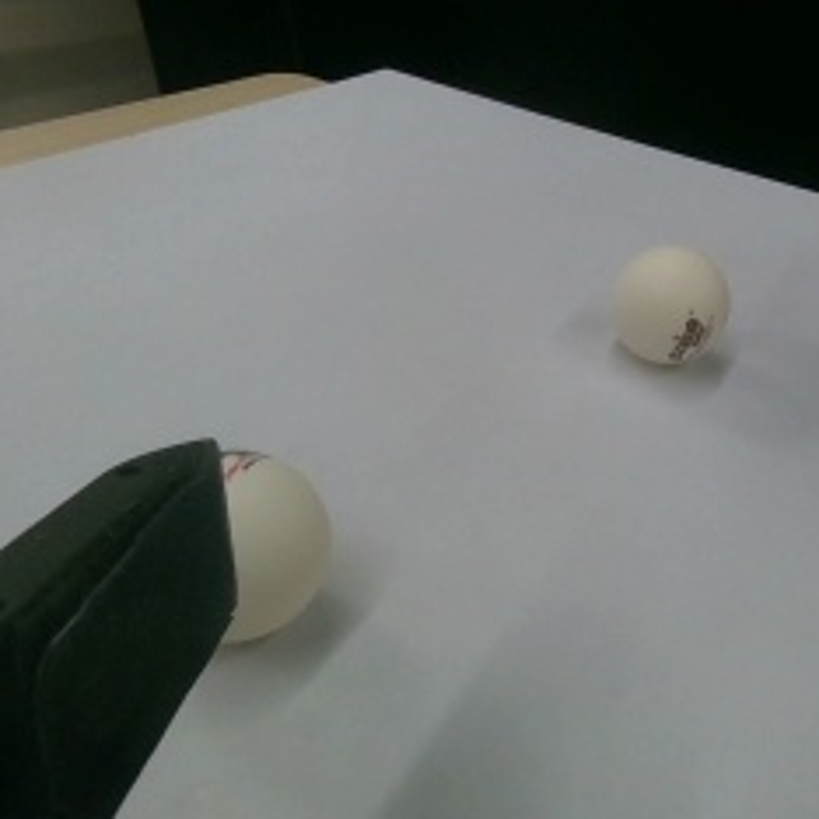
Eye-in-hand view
Can I get the width of the white table tennis ball at (670,285)? Answer: 3.6 cm.
What is the distance between the camera and the white table tennis ball at (670,285)? Answer: 24.0 cm.
